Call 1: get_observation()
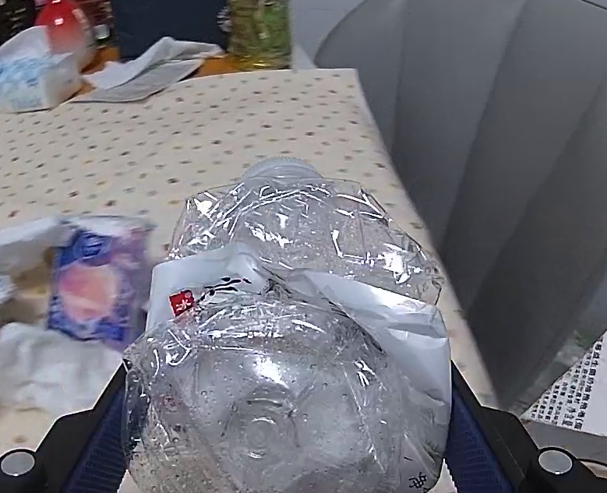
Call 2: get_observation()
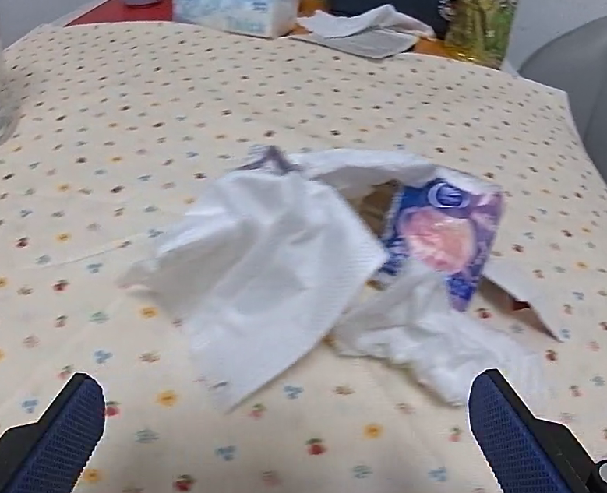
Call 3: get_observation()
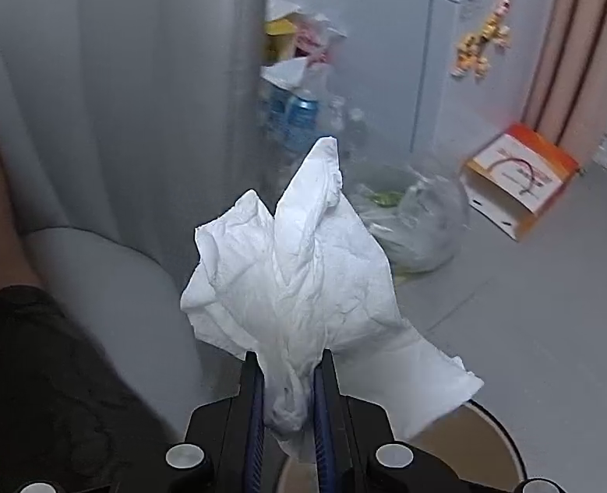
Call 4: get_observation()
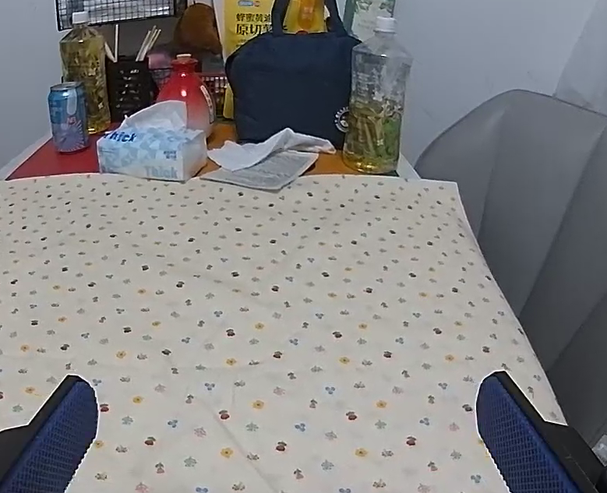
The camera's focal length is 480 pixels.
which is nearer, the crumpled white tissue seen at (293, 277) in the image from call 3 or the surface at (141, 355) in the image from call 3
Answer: the crumpled white tissue seen at (293, 277) in the image from call 3
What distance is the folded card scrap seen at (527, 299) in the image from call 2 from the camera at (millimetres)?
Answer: roughly 237 millimeters
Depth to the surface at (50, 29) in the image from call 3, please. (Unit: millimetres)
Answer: roughly 385 millimeters
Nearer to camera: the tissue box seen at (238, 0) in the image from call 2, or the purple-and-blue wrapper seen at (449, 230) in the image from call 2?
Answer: the purple-and-blue wrapper
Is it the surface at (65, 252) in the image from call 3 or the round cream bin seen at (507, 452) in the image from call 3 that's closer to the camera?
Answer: the round cream bin seen at (507, 452) in the image from call 3
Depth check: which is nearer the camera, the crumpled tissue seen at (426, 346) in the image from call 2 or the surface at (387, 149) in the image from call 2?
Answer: the crumpled tissue seen at (426, 346) in the image from call 2
